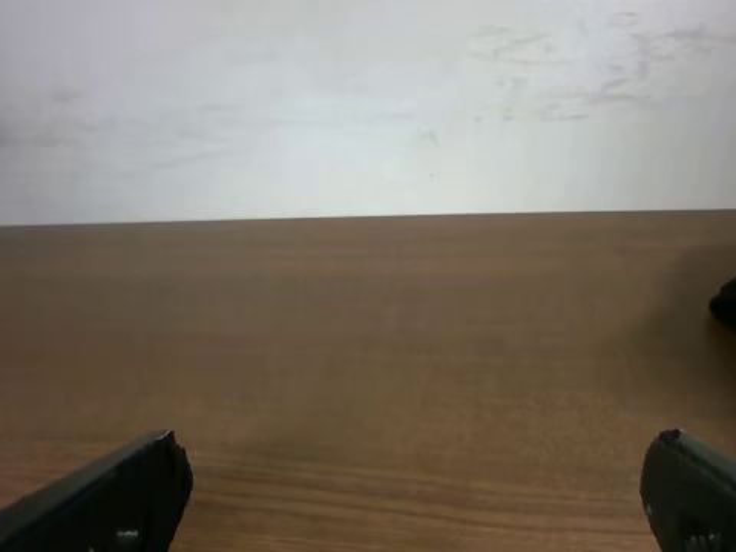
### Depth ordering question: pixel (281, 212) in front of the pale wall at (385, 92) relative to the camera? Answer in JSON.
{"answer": false}

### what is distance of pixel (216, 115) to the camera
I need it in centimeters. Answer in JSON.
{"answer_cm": 61.7}

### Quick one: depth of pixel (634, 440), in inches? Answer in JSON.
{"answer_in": 11.3}

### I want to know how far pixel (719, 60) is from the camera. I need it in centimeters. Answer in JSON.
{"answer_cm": 47.2}

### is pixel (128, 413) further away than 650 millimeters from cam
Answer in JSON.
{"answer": false}

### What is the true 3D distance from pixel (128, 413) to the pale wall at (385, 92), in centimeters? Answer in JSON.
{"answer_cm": 40.7}

